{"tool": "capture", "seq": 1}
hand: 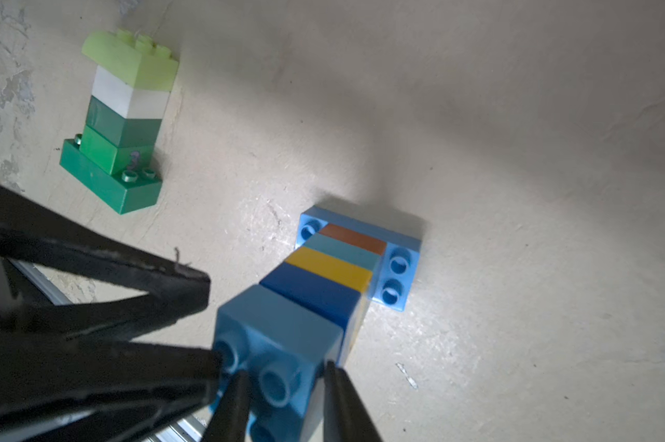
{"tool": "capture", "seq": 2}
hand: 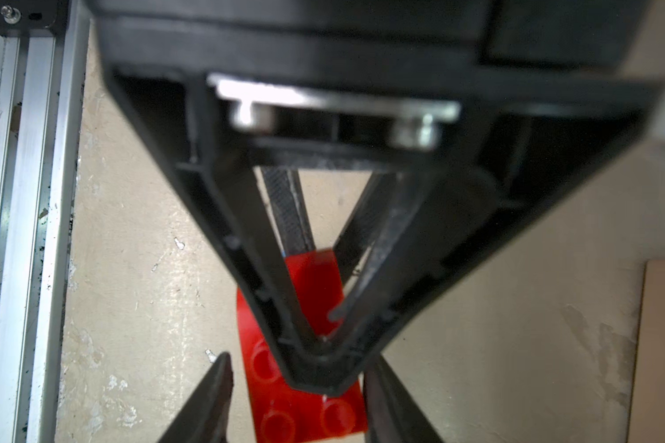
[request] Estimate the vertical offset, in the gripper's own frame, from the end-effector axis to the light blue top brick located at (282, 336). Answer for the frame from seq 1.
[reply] Up: 1.9 cm
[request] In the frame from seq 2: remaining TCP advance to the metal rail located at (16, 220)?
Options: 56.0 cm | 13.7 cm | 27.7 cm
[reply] 13.7 cm
